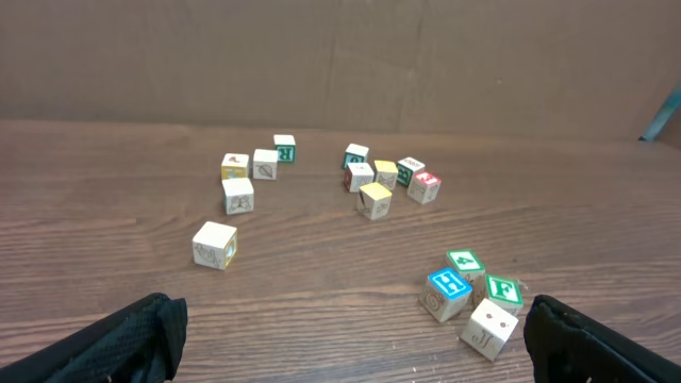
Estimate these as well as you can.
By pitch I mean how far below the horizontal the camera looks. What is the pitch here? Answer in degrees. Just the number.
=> 32
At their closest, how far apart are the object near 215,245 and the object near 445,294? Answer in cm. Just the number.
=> 18
